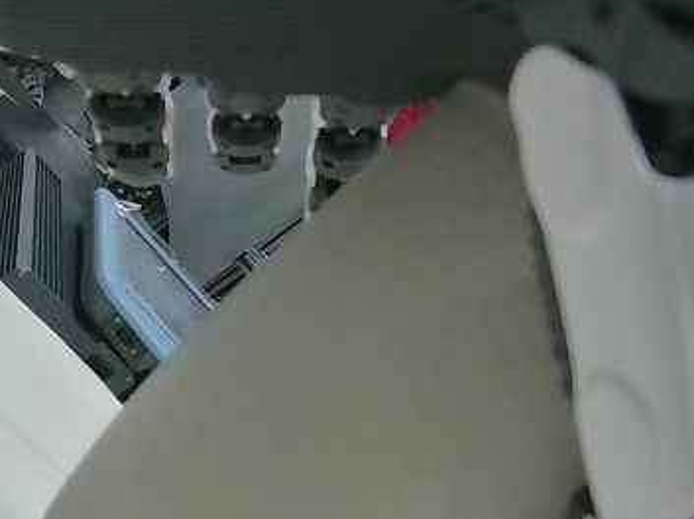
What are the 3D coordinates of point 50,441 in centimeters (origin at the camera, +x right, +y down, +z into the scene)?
(-13.5, 8.2, 39.8)

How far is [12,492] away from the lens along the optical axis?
34.2 centimetres

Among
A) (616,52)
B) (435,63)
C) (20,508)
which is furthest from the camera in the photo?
(20,508)

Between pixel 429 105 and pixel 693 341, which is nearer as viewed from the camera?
pixel 693 341

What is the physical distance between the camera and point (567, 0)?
7.6 cm

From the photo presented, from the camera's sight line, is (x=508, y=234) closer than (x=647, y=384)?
No

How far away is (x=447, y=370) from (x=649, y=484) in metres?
0.031

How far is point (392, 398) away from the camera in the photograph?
0.108 m

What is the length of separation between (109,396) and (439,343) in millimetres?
424

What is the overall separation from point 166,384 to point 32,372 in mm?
330

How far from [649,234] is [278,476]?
2.30 inches

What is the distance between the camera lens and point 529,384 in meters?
0.105

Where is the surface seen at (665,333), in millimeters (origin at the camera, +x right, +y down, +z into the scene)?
(25, 6, 75)

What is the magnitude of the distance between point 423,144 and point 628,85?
1.41 inches

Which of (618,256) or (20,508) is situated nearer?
(618,256)

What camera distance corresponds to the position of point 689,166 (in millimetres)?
74

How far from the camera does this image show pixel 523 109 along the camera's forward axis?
0.267 feet

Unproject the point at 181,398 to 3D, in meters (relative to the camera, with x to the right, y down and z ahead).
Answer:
(-0.022, 0.019, 0.121)

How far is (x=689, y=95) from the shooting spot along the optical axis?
7.2cm

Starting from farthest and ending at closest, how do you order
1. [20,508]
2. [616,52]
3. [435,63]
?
[20,508] → [435,63] → [616,52]

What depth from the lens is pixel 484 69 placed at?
0.099 metres

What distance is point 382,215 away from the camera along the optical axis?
0.109 metres

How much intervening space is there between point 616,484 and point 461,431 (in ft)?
0.089
